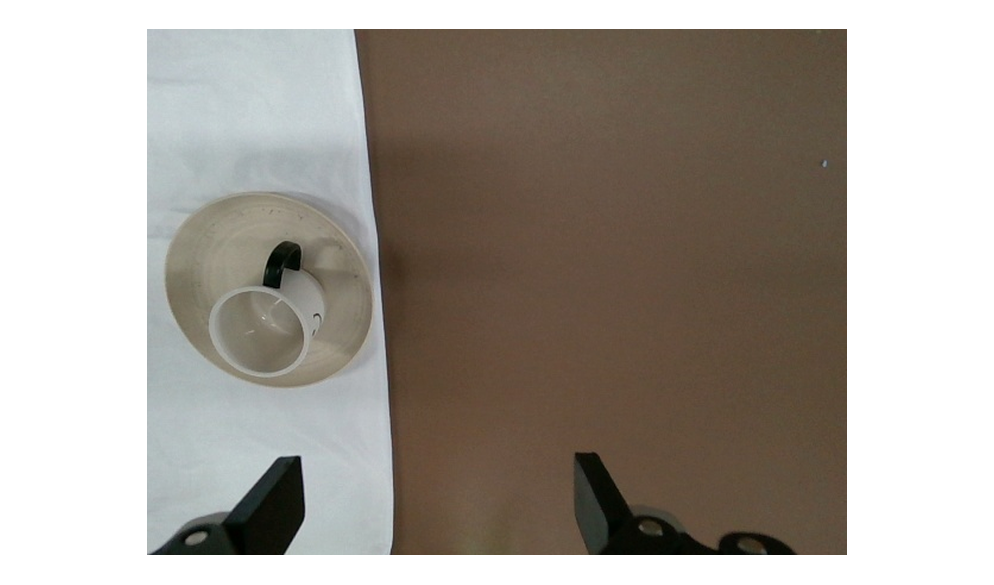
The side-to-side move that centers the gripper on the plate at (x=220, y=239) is 25.7 cm to the left.
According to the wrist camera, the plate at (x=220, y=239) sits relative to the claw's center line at 8.1 cm up.
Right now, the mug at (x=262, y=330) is 42.5 cm from the gripper tips.
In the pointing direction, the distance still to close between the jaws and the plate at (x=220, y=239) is 34.7 cm.
